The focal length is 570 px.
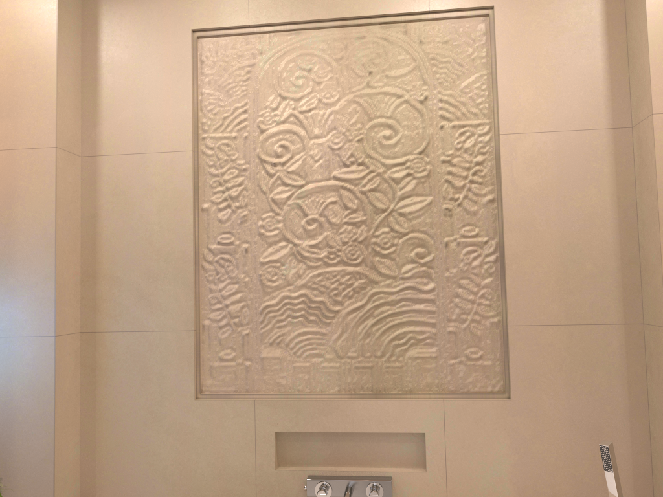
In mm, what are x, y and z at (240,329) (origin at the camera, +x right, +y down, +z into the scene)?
(-320, 284, 2021)

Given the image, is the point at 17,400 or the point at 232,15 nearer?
the point at 17,400

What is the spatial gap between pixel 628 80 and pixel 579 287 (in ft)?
2.30

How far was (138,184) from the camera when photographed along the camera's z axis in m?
2.07

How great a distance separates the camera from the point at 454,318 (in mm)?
1935

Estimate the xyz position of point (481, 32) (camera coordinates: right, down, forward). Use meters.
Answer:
(0.52, -0.75, 1.98)

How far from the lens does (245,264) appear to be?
2.04 m

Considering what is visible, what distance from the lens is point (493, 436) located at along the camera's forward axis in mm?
1873

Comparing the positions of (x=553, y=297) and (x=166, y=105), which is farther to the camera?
(x=166, y=105)

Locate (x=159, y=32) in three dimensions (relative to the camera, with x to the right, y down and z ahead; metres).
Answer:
(-0.63, -0.79, 2.10)

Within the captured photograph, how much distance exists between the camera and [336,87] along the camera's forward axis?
80.0 inches

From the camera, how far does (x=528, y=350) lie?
188 cm

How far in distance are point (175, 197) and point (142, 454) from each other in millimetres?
912

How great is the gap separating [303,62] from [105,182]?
2.76 feet

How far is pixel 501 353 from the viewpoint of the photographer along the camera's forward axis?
1.91 metres

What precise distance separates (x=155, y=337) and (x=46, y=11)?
119 centimetres

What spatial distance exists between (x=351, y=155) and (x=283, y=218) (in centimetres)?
33

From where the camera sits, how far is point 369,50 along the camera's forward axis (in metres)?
2.03

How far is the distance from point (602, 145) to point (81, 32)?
1892 mm

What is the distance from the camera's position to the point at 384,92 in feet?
6.60
